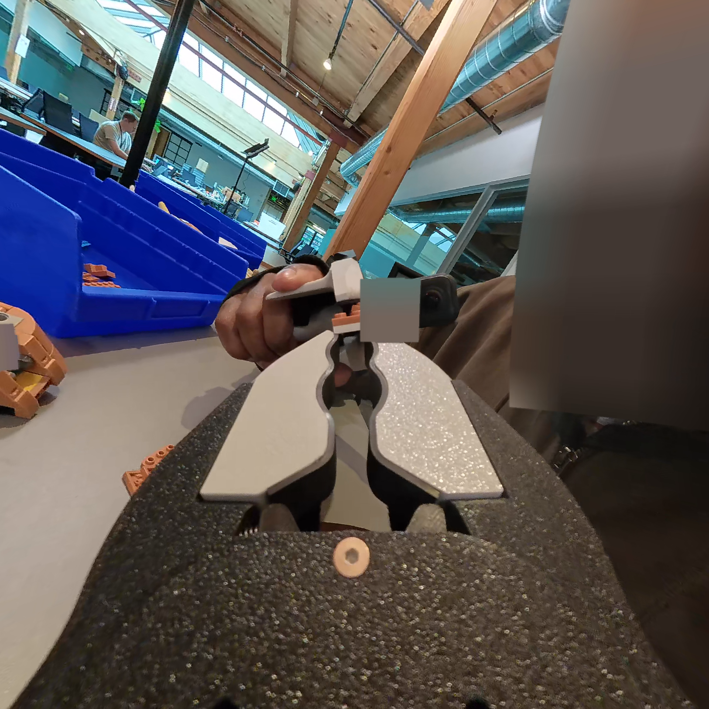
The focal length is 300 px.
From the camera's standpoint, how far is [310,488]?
70 millimetres

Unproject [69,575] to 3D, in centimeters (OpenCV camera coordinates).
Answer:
(-11.8, 9.2, 12.3)

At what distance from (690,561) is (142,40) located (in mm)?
7643

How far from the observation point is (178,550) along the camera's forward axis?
0.054 m

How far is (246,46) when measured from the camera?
4552mm

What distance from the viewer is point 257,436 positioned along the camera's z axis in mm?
77

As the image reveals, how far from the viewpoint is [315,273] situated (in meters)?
0.187

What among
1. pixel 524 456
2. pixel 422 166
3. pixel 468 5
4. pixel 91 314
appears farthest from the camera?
pixel 422 166

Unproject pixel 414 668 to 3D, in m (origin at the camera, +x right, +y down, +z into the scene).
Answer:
(0.008, 0.041, 0.039)

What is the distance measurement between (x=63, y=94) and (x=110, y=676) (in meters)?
8.074

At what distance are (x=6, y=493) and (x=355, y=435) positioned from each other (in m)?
0.274

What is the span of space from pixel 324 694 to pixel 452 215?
4.572 meters

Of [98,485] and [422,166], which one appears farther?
[422,166]

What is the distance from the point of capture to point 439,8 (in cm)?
247.9

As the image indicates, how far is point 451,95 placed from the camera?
248.8cm

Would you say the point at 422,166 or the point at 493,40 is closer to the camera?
the point at 493,40

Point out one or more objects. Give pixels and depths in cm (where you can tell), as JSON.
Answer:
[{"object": "partly built orange model", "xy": [27, 368]}, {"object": "grey table", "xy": [115, 406], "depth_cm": 21.2}]

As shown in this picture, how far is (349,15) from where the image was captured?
3.413 metres
